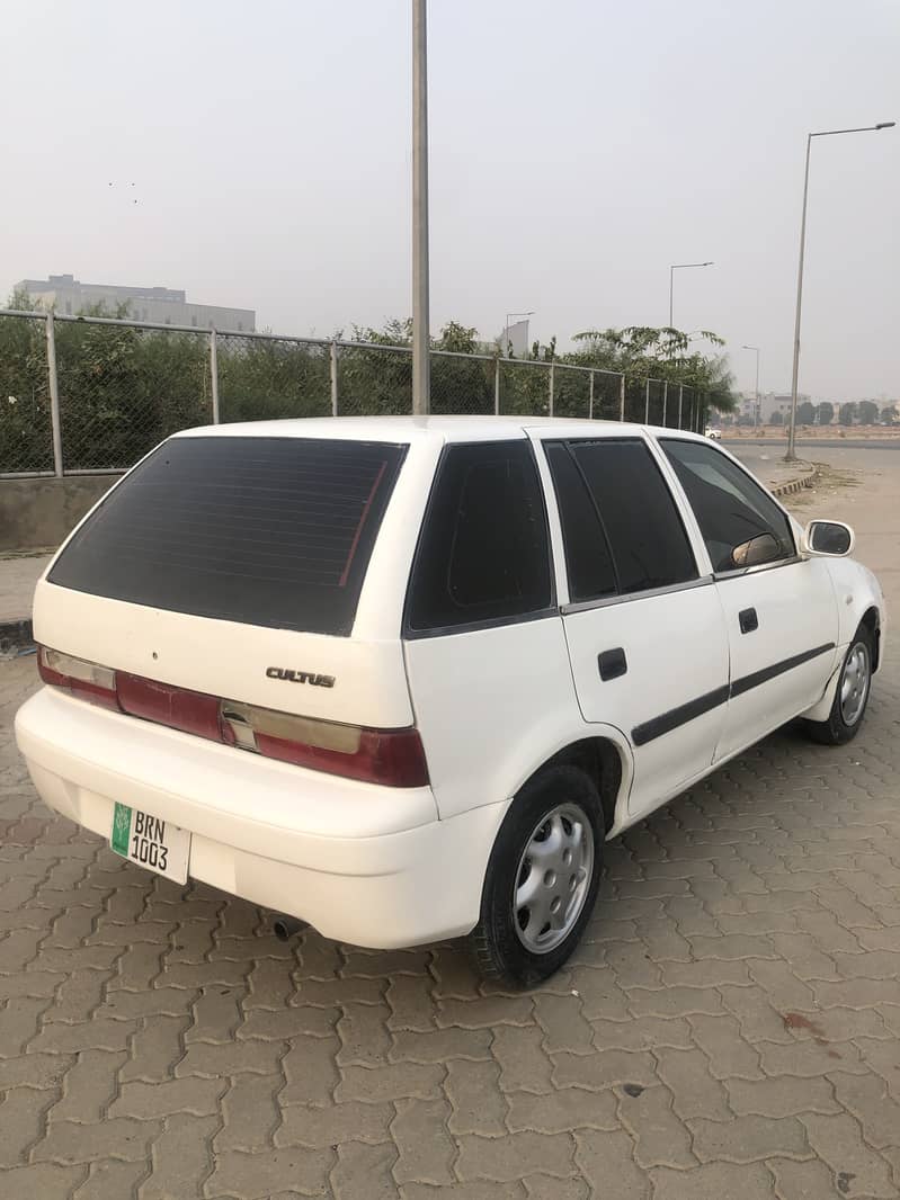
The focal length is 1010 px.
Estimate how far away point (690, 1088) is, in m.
2.543
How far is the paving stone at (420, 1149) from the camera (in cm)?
233.6
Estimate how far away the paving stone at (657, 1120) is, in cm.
238.7
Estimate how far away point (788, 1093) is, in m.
2.506
